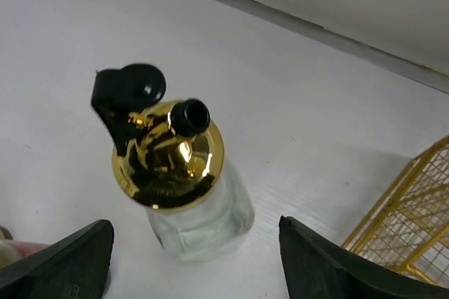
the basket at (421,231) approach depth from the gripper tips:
9.1 cm.
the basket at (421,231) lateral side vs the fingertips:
Right.
